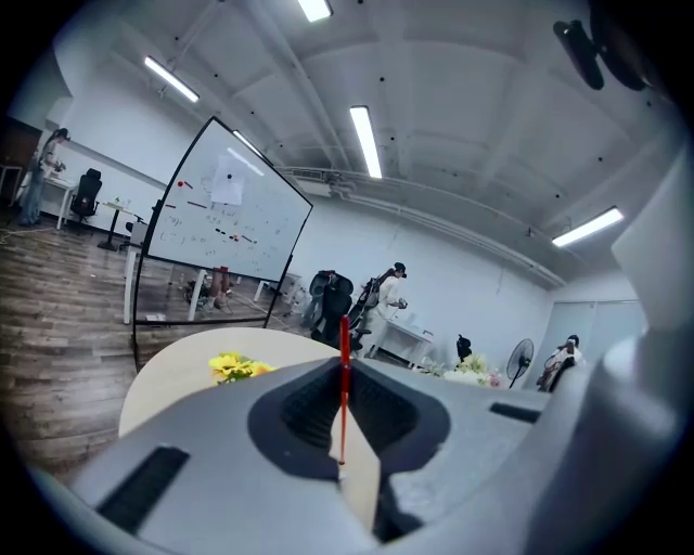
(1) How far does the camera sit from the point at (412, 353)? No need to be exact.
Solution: Maybe 2.8m.
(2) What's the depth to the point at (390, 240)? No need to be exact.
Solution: The point at (390, 240) sits about 3.3m away.
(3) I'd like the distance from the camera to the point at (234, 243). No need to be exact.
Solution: About 1.0m from the camera.
